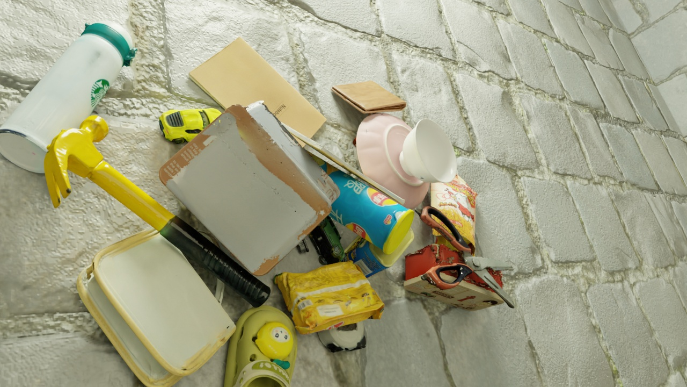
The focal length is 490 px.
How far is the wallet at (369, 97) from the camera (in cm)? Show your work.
Opposite edges: (331, 88), (405, 105)
Real size ≈ 14.6 cm
Size in pixels = √((405 − 331)² + (105 − 88)²) = 76 px
Depth = focal length × real size ÷ size in pixels = 490 × 14.6 ÷ 76 = 94.1 cm
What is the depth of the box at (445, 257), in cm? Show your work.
Opposite edges: (405, 268), (503, 301)
Real size ≈ 17.8 cm
Size in pixels = √((503 − 405)² + (301 − 268)²) = 103 px
Depth = focal length × real size ÷ size in pixels = 490 × 17.8 ÷ 103 = 84.7 cm
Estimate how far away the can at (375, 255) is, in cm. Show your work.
Opposite edges: (344, 251), (411, 241)
Real size ≈ 10.7 cm
Size in pixels = √((411 − 344)² + (251 − 241)²) = 68 px
Depth = focal length × real size ÷ size in pixels = 490 × 10.7 ÷ 68 = 77.1 cm
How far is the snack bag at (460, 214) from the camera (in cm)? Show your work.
Opposite edges: (451, 180), (450, 246)
Real size ≈ 12.8 cm
Size in pixels = √((451 − 450)² + (246 − 180)²) = 66 px
Depth = focal length × real size ÷ size in pixels = 490 × 12.8 ÷ 66 = 95.0 cm
